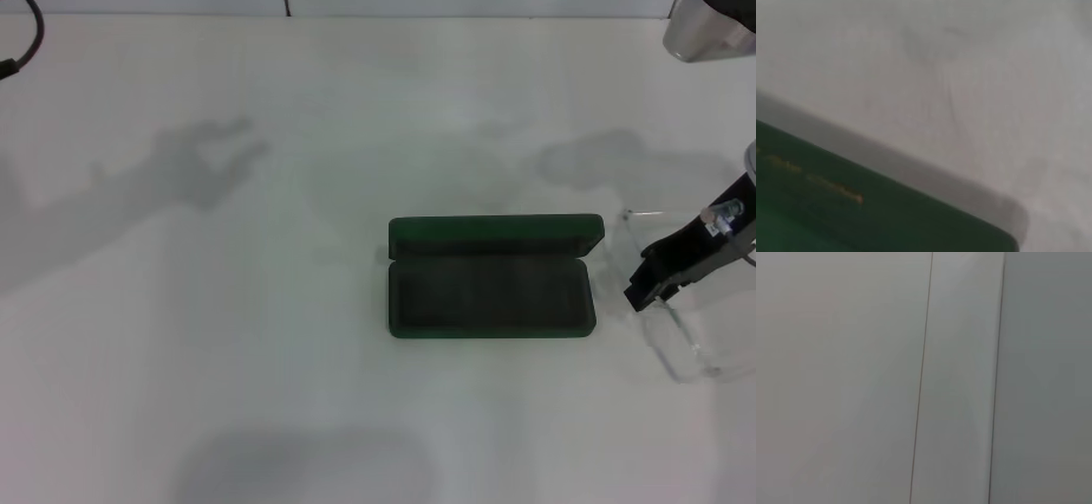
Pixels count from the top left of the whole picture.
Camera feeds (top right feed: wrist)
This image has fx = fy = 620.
> What is the depth value of the surface at 1022,190 in inches? Roughly is fine. Leave out the unit.
9
> What is the Euclidean distance between the case @ 796,225 and the surface at 1088,153 in inches? Roughly is fine. Leave out the unit.
4
> Does the surface at 833,52 appear closer to the camera than the case @ 796,225 in this picture?
No.
> Tell me the distance from the viewpoint to the surface at 1088,153. [inches] Roughly is fine. Leave out the unit.
8
> What's the distance to the surface at 815,99 from the camera position in inches? Roughly is fine. Leave out the unit.
10
> Please report the distance between the lens and the surface at 813,135. [inches] Roughly is fine. Leave out the unit.
10
